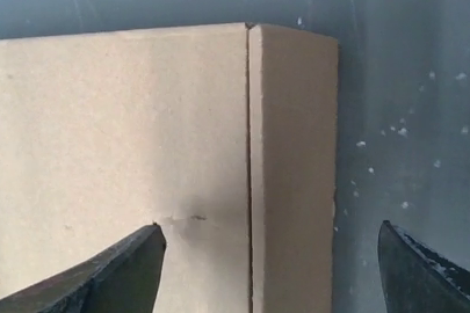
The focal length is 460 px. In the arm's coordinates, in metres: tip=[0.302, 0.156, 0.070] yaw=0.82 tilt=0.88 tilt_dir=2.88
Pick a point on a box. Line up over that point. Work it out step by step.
Box: at (53, 145)
Going straight down, the gripper lands at: (270, 234)
Error right in the image: about -0.093 m
Error up in the image: about 0.027 m
Image right, in the arm's axes = (cos(yaw), sin(yaw)) = (cos(0.82), sin(0.82)) = (0.682, 0.731)
Image up, in the arm's axes = (-sin(yaw), cos(yaw)) = (-0.731, 0.682)
Move = error right * image right + error up * image up = -0.093 * (0.682, 0.731) + 0.027 * (-0.731, 0.682) = (-0.083, -0.050) m
Target = tip + move = (0.302, 0.156) + (-0.083, -0.050) = (0.219, 0.106) m
Distance to move = sqrt((-0.083)^2 + (-0.050)^2) = 0.097 m
Lined up before the move (within 0.02 m)? 0.097 >= 0.02, so no
